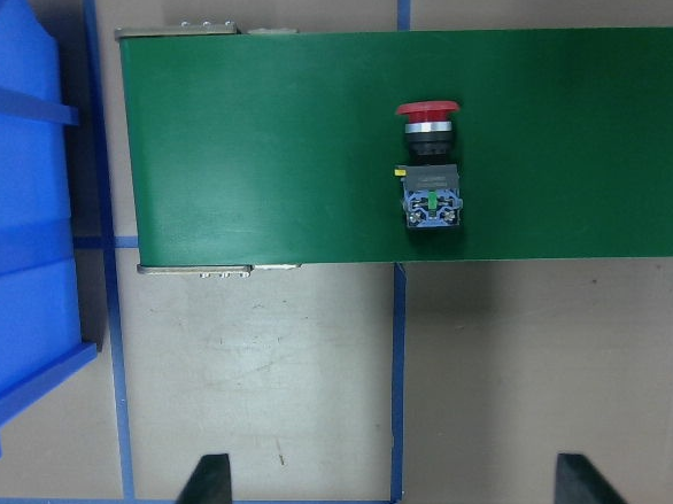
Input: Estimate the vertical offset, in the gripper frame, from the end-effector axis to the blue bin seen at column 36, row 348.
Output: Down: 0.022 m
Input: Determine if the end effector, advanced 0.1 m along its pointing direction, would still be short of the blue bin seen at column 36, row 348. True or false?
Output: True
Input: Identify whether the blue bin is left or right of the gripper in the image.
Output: Left
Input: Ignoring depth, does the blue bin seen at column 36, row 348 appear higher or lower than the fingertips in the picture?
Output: Higher
